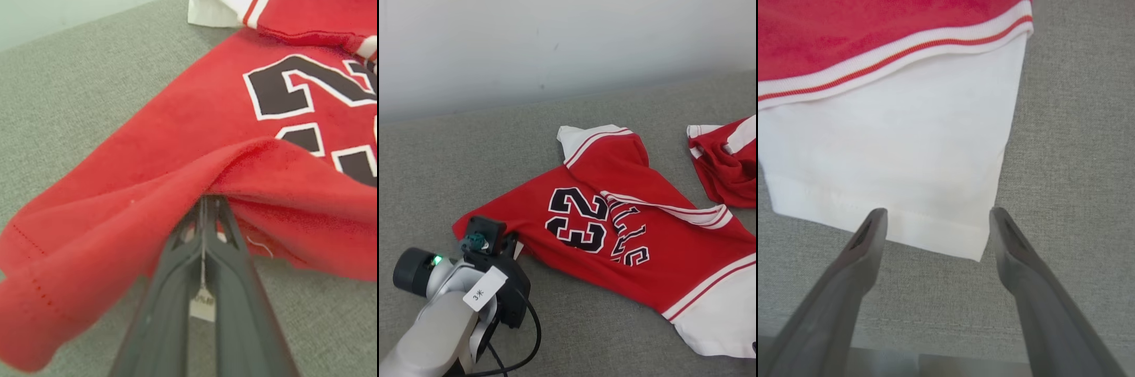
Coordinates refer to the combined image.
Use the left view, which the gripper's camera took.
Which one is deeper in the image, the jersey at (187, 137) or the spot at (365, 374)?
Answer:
the jersey at (187, 137)
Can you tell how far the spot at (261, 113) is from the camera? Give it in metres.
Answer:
approx. 0.148 metres
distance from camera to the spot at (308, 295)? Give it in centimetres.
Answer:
approx. 13.6 centimetres
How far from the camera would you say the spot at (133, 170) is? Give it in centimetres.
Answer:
approx. 16.0 centimetres
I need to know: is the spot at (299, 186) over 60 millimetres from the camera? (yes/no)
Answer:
yes
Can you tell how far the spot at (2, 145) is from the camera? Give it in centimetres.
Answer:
approx. 19.0 centimetres
